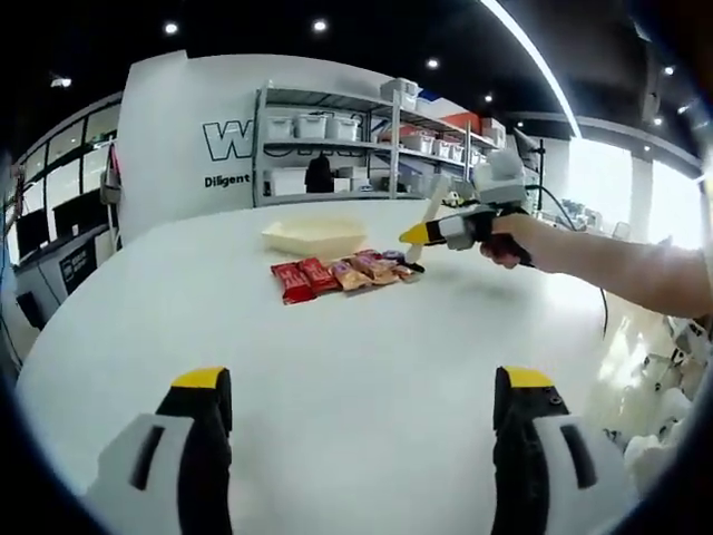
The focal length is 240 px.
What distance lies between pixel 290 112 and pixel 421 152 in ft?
6.466

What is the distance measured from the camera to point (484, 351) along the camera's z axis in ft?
0.593

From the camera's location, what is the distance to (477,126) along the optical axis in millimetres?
4023

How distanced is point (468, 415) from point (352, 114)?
3.817 m

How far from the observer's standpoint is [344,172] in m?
3.232

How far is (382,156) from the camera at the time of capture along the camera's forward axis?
12.085 ft

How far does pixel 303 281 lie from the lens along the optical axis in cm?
27.1

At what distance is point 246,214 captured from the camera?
33.67 inches

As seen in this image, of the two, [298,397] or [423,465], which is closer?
[423,465]

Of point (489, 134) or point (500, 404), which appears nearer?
point (500, 404)

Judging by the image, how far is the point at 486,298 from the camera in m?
0.274

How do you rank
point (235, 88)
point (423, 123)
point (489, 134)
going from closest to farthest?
point (235, 88), point (423, 123), point (489, 134)

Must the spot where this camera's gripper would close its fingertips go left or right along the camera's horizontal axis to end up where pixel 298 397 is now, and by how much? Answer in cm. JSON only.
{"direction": "left", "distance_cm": 4.0}

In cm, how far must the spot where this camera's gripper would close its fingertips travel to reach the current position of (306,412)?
5.3

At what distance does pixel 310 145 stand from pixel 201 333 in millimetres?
3110

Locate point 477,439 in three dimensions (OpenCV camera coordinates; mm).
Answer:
(72, 106, 103)

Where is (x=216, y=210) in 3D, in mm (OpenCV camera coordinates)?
(-1958, -791, 2683)

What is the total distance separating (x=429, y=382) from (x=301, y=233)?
43.5 cm

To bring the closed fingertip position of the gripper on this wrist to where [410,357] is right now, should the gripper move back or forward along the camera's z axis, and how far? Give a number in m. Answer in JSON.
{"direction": "forward", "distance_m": 0.057}

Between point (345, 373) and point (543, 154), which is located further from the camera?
point (543, 154)

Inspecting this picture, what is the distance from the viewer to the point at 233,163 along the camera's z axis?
2.597 m

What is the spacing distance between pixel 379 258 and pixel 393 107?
10.253 ft

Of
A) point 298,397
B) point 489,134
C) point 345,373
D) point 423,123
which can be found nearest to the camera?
point 298,397

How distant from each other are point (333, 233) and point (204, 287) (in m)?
0.315

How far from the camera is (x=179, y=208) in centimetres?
233.3

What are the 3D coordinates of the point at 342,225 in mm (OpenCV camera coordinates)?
(-43, -100, 541)

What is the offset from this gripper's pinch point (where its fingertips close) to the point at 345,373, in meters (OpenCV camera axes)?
(-0.009, 0.028, 0.038)
